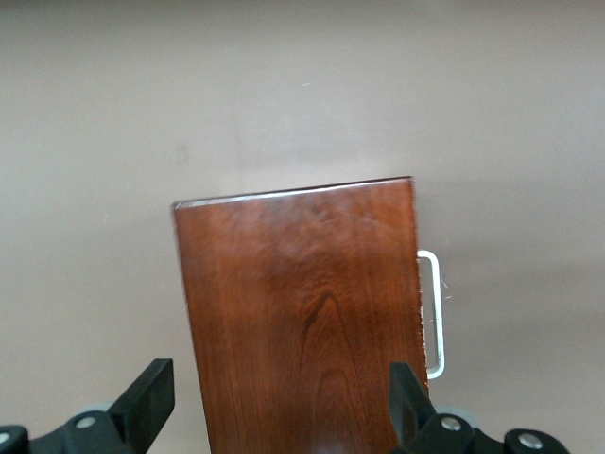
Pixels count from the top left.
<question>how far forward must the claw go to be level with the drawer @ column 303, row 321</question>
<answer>approximately 23.1 centimeters</answer>
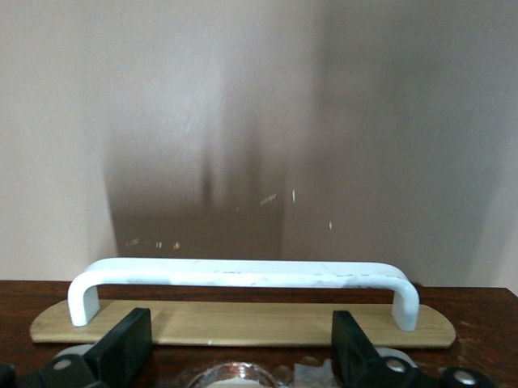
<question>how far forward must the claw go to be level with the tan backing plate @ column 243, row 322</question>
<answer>approximately 1.2 centimeters</answer>
